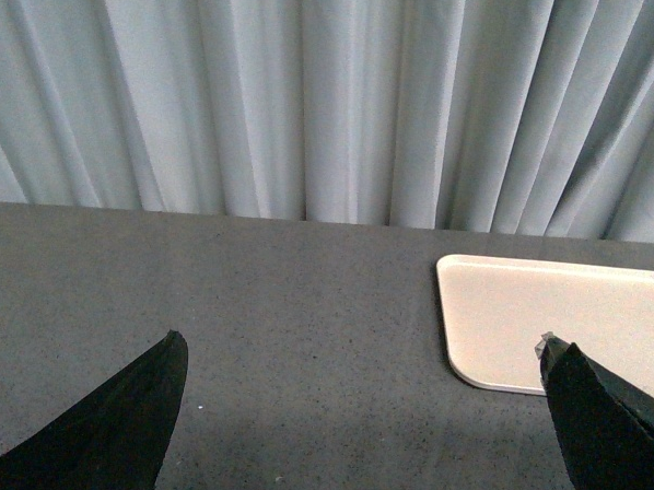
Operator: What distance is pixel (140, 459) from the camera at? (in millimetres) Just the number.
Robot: 79
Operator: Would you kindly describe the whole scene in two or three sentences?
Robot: A dark grey, speckled surface stretches out in front of a pale grey curtain hanging in folds. A flat, pale beige or pinkish tray-like object with rounded corners lies on the right, partly cut off by the edge of the photo. Two black gripper fingers reach in from the lower corners, with a small silvery, crinkled bit visible at the tip of the right one.
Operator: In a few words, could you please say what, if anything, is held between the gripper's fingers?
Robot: Nothing between the fingers
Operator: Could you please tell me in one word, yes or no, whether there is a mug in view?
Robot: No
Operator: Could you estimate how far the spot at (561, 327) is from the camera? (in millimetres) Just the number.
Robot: 479
